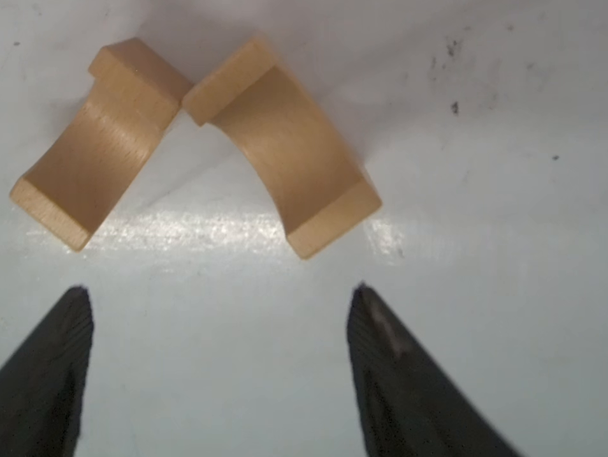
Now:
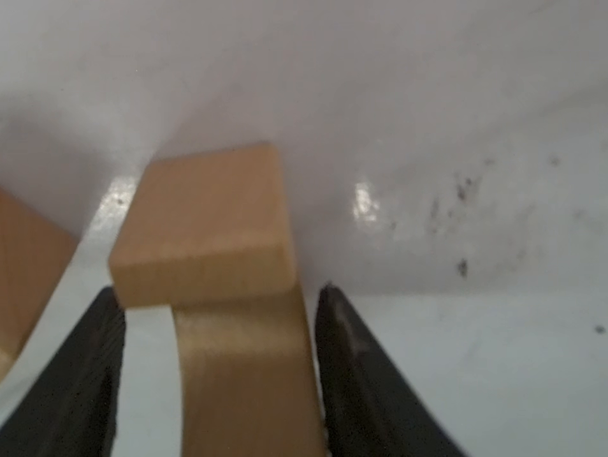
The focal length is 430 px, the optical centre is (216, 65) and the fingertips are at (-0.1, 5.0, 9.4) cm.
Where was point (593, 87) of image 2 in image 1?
out of view
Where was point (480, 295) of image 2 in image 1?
[469, 128]
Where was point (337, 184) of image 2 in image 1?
[368, 44]
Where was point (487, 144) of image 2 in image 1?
[464, 17]
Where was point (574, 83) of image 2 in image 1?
out of view
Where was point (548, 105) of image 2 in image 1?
out of view
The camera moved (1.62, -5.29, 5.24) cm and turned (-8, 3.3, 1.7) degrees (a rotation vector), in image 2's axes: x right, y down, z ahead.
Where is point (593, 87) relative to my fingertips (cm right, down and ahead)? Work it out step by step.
In image 1: out of view, so can't triangulate
Depth by eye ≈ 8.4 cm
Right of the camera = (x − centre x) × depth ÷ focal length = (593 − 216) × 8.4 ÷ 430 = 7.4 cm
Down from the camera = (y − centre y) × depth ÷ focal length = (87 − 65) × 8.4 ÷ 430 = 0.4 cm
Offset = (right, down, depth) − fingertips = (7.4, 0.4, 8.4) − (-0.1, 5.0, 9.4) = (7.5, -4.6, -1.0) cm
Between the fingers? no
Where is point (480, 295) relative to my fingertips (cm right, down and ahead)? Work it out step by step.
In image 1: (469, 128)
Lens distortion: small
With the camera's turn undone = (469, 128) rotated by (8, -3.3, -1.7) degrees = (435, 60)
Disparity in y = 60 − 295 = -235 px
Pixels from centre = 60 − 65 = -5 px
Depth = (focal length × move down − pixels from centre × move ahead) ÷ disparity = (430 × (-5.29) − (-5) × 5.24) ÷ (-235) = (-2274.7 − (-26.2)) ÷ (-235) = -2248.5 ÷ (-235) = 9.6 cm
Right of the camera ≈ 5.9 cm
Down from the camera ≈ 4.8 cm
Offset = (right, down, depth) − fingertips = (5.9, 4.8, 9.6) − (-0.1, 5.0, 9.4) = (6.0, -0.2, 0.2) cm
Between the fingers? no
